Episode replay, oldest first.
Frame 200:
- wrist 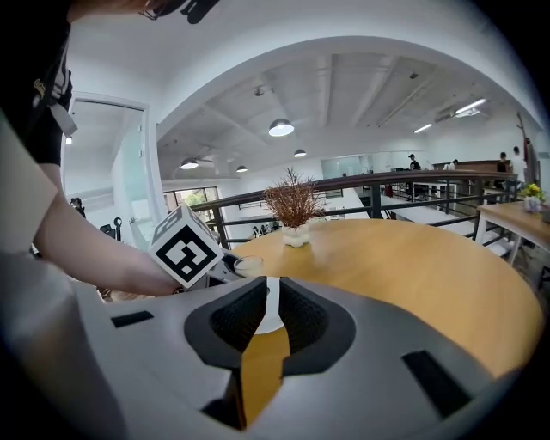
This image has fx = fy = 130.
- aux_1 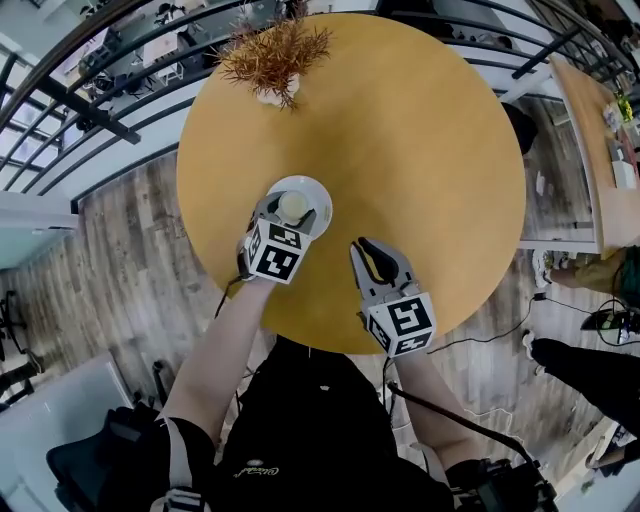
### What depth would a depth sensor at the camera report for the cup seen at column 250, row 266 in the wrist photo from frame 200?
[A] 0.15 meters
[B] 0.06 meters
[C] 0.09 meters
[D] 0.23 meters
[D] 0.23 meters

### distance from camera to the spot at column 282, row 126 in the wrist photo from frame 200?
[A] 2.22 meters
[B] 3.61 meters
[A] 2.22 meters

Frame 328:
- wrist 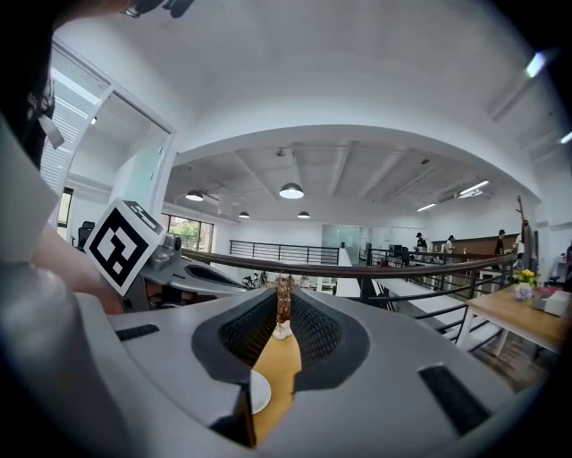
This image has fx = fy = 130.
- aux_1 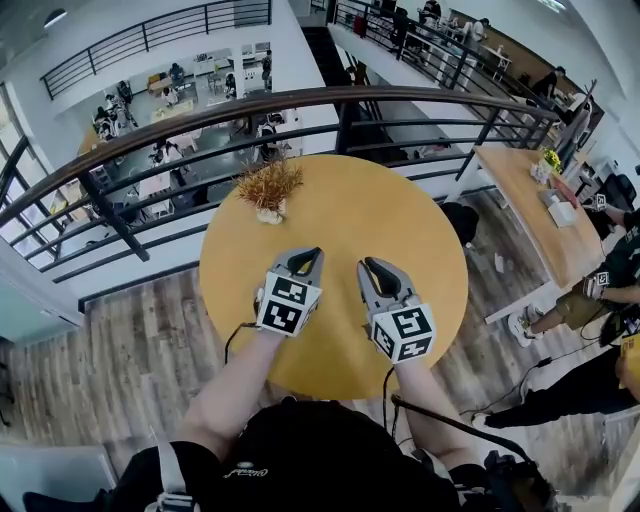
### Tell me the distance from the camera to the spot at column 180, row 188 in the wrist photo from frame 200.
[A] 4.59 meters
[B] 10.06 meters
[A] 4.59 meters

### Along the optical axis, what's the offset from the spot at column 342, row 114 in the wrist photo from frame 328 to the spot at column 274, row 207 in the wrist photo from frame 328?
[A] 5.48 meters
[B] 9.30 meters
[A] 5.48 meters

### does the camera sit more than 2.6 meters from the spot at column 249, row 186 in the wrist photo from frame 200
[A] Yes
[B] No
[A] Yes

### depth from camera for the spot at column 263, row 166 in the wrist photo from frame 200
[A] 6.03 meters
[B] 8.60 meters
[A] 6.03 meters

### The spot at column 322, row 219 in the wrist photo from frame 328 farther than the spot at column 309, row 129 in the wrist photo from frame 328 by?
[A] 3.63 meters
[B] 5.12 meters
[B] 5.12 meters

